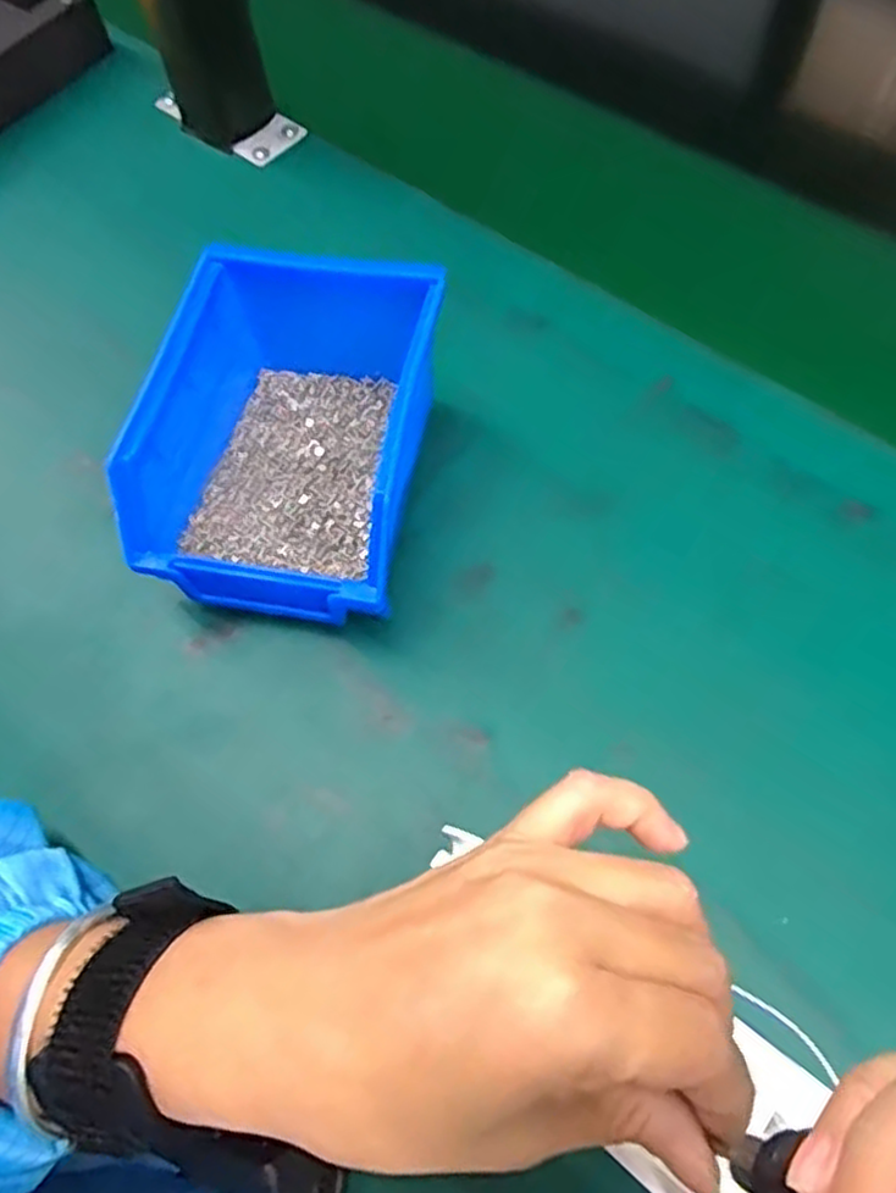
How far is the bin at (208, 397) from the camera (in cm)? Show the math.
Opposite edges: (306, 255), (236, 611)
Real size ~ 15.7 cm
Size in pixels = sqrt((306 - 236)**2 + (611 - 255)**2) = 363 px
Focal length ~ 820 px
Distance from the camera = focal length * real size / size in pixels = 820 * 15.7 / 363 = 35.5 cm
